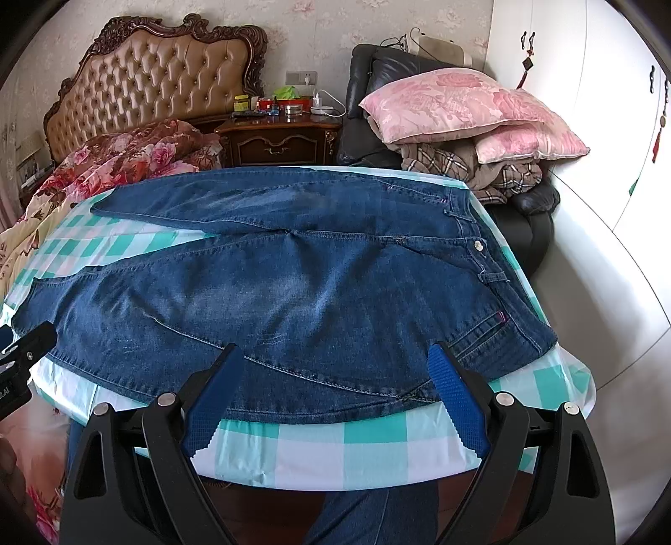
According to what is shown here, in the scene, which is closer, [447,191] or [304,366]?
[304,366]

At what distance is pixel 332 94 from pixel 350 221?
4.241 feet

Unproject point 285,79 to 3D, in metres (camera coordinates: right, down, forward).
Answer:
(-0.301, -1.144, 1.140)

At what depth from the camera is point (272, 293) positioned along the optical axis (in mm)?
287

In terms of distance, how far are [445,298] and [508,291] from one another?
109 millimetres

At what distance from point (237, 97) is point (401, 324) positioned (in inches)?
56.82

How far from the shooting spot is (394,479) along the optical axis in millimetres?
172

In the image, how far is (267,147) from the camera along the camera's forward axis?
1.034 m

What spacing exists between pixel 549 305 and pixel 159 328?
1263 mm

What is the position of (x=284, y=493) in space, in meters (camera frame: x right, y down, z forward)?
(-0.047, 0.186, 0.164)

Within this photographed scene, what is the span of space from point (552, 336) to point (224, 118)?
1661 mm

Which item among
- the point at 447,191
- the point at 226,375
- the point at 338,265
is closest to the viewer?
the point at 226,375

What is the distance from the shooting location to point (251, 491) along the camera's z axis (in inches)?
6.36

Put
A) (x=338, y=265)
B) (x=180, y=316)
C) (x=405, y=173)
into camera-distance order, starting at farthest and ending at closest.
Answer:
(x=405, y=173)
(x=338, y=265)
(x=180, y=316)

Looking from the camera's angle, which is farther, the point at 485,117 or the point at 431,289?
the point at 485,117

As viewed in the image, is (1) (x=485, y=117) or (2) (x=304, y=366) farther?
(1) (x=485, y=117)

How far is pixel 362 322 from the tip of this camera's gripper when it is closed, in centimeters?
13.9

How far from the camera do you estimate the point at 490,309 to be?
278 mm

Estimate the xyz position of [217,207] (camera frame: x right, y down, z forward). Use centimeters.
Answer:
(-22.5, -13.3, 43.0)

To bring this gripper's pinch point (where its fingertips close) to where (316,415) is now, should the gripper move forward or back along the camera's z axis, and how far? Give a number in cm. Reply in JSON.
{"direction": "forward", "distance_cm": 7.8}

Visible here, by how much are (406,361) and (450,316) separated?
0.077 metres

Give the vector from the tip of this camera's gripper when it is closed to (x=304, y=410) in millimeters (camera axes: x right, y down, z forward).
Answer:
(-31, 81, 80)

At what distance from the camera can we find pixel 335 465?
0.592 ft

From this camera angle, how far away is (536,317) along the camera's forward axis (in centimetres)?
26.7

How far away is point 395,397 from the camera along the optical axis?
21.9 cm

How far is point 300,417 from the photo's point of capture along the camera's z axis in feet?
0.674

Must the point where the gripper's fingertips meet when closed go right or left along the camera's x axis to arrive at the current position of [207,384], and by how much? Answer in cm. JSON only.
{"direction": "left", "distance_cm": 4.6}
